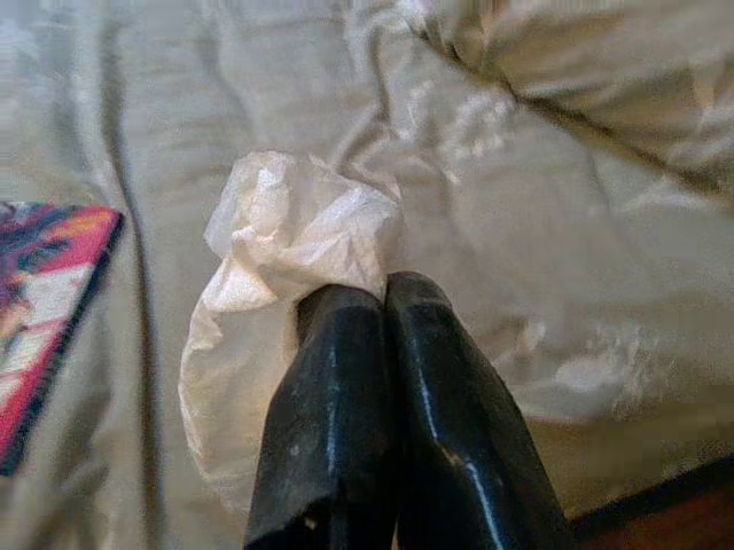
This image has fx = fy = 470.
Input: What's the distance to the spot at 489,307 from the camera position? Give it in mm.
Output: 318 mm
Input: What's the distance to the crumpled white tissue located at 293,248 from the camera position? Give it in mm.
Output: 94 mm
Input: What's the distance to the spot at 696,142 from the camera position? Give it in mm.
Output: 342 mm
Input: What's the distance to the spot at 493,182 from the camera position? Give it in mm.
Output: 380 mm
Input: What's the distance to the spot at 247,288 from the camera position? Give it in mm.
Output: 101 mm
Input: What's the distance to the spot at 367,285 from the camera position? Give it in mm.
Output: 83 mm
